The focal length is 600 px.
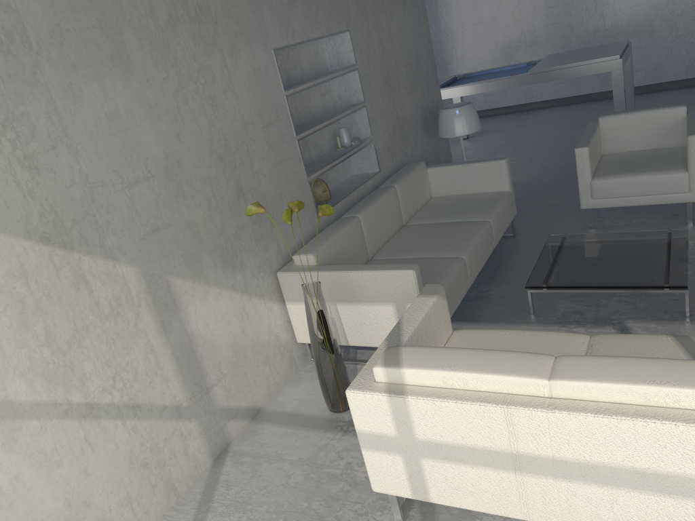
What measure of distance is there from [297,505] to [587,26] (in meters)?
7.57

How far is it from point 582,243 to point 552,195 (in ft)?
5.20

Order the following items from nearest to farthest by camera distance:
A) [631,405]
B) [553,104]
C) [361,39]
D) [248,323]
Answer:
[631,405], [248,323], [361,39], [553,104]

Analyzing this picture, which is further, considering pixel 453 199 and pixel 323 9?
pixel 453 199

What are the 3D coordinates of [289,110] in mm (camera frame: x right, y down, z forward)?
(-327, -843, 3390)

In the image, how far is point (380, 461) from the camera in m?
2.07

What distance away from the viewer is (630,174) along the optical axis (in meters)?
3.98

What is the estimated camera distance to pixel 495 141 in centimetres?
739

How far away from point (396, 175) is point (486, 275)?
96cm

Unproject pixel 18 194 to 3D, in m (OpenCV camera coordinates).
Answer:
(-1.11, -0.22, 2.03)

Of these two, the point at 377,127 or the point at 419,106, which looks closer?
the point at 377,127

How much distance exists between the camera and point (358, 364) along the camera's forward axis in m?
3.29

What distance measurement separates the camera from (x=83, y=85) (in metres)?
2.25

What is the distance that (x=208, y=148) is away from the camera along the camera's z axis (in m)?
2.82

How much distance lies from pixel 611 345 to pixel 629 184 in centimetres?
210

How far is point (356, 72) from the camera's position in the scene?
410cm

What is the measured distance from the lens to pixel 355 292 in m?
3.01

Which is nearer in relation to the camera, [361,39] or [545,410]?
[545,410]

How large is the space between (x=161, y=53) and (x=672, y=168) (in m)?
3.19

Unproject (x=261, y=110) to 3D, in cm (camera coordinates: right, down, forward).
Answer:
(-45, -79, 318)

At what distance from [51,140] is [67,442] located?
3.55 ft

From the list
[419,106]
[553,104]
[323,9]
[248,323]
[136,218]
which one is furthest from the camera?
[553,104]

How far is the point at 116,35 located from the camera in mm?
2386
